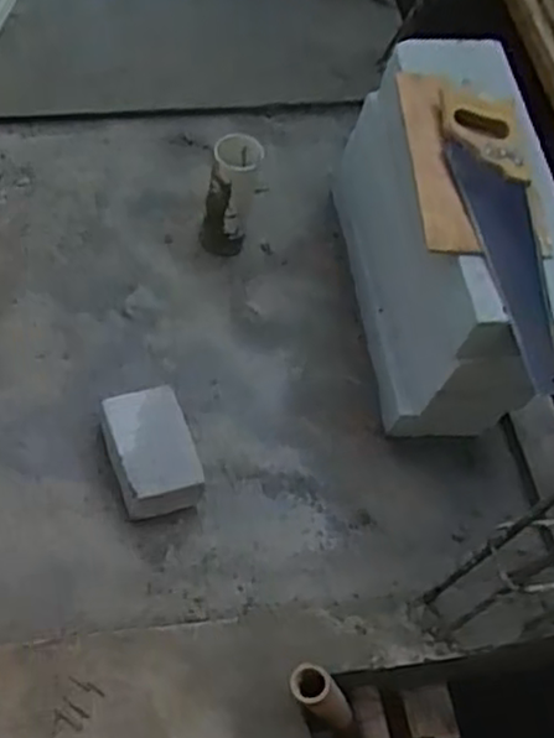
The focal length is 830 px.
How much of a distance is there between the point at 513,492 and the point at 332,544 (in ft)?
1.10

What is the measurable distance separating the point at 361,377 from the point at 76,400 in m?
0.57

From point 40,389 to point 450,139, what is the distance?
834mm

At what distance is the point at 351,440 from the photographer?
1.61 m

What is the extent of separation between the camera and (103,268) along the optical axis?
1700 millimetres

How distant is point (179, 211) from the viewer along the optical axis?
181.2cm

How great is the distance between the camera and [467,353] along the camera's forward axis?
1345 millimetres

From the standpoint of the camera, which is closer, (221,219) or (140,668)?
(140,668)

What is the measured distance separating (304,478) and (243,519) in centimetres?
14.4

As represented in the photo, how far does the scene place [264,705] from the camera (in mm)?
1268

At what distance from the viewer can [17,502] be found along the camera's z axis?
1421 millimetres

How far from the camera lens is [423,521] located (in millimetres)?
1542

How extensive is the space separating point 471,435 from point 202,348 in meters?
0.54

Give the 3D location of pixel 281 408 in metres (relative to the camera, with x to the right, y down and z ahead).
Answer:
(0.005, 0.079, 1.614)

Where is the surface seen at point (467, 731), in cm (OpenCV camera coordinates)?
(42.7, 82.4, 188.3)

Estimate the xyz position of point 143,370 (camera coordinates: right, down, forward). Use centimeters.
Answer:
(-26.5, 0.6, 160.8)

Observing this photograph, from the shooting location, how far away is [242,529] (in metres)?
1.47

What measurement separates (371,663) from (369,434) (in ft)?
1.47

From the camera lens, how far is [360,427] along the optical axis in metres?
1.63

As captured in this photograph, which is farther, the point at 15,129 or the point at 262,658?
the point at 15,129

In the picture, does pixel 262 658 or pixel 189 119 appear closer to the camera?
pixel 262 658

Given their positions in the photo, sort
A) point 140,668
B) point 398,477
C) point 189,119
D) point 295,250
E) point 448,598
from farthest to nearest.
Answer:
point 189,119, point 295,250, point 398,477, point 448,598, point 140,668

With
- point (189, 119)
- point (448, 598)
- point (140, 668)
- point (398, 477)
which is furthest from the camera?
point (189, 119)
